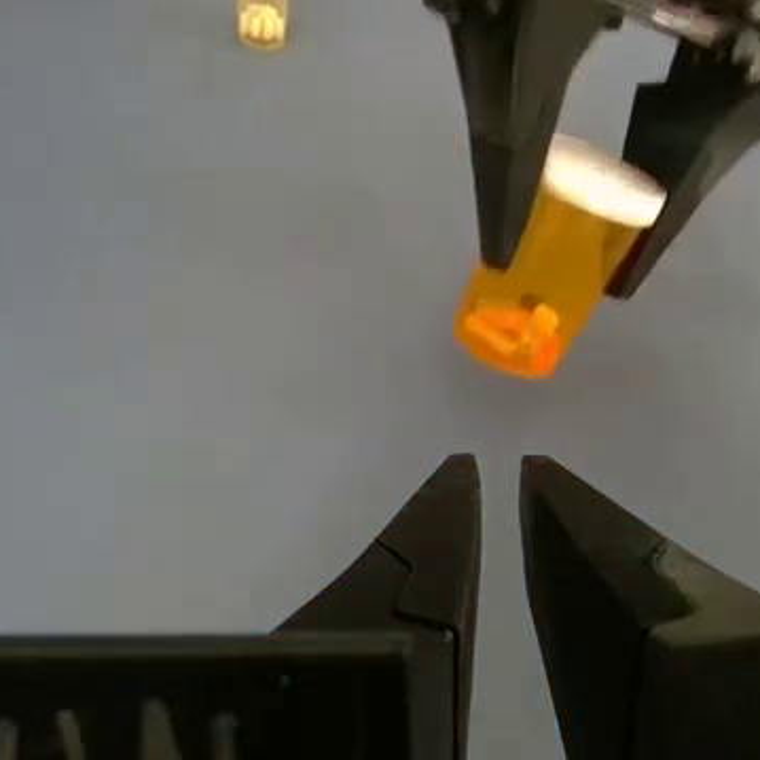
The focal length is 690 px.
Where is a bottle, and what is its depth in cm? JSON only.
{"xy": [530, 301], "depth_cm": 20.4}
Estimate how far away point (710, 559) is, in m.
0.247
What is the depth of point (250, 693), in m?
0.034
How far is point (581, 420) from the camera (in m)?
0.264
